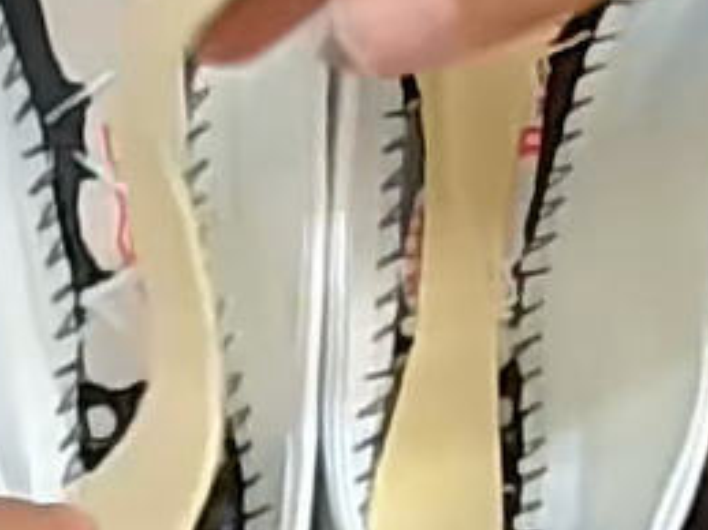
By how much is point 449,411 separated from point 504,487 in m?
0.020

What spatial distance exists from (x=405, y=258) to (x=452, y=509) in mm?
53

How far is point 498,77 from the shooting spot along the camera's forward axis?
348 millimetres

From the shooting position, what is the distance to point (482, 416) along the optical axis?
13.64 inches

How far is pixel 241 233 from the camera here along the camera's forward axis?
0.342 m

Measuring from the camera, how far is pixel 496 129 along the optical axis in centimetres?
34.7

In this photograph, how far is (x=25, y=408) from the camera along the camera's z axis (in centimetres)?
34.1

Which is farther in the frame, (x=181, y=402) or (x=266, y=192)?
(x=266, y=192)

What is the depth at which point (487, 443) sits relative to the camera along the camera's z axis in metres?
0.347

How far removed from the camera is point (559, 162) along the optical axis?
13.69 inches

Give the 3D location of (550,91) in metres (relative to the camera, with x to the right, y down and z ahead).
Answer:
(0.041, -0.036, 0.349)

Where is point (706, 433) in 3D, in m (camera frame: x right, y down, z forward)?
(0.066, 0.032, 0.312)

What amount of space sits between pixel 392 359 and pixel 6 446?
0.080m

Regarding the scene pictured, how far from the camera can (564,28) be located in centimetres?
34.7

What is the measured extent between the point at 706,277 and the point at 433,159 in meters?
0.062

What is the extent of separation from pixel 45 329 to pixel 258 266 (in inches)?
1.80

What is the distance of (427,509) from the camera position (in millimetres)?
344

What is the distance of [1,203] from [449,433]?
0.103 metres

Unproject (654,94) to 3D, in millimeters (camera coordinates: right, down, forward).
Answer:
(61, -35, 337)
